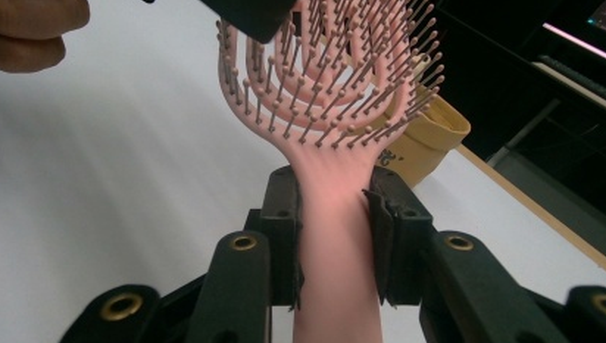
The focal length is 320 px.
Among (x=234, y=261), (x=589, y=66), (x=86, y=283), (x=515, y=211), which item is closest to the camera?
(x=234, y=261)

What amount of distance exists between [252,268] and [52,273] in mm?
123

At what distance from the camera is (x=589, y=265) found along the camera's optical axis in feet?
1.092

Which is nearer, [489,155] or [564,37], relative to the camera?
[564,37]

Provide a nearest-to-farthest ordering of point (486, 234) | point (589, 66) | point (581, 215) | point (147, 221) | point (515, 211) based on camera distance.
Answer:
1. point (147, 221)
2. point (486, 234)
3. point (515, 211)
4. point (589, 66)
5. point (581, 215)

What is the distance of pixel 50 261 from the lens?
13.6cm

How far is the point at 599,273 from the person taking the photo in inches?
12.95

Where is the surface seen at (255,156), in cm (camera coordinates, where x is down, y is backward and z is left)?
(-1.1, -24.3, 3.6)

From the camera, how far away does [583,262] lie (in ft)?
1.094

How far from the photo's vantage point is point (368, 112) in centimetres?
8.9

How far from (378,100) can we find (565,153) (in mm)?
1703

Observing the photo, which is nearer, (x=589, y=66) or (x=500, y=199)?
(x=500, y=199)

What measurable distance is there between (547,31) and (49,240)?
1.628 metres

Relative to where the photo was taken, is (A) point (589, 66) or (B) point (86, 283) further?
(A) point (589, 66)

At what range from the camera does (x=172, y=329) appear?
0.059 metres

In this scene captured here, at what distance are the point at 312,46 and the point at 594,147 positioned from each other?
1724 mm

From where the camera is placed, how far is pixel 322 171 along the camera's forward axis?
3.52 inches

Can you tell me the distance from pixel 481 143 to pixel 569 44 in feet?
1.640

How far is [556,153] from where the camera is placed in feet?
4.547

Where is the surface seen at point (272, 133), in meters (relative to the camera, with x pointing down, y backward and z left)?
(-0.011, -0.091, 0.009)

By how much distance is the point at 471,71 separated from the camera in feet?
4.990

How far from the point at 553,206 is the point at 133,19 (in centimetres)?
172.1

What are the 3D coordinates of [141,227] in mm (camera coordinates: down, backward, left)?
(29, -164, 83)
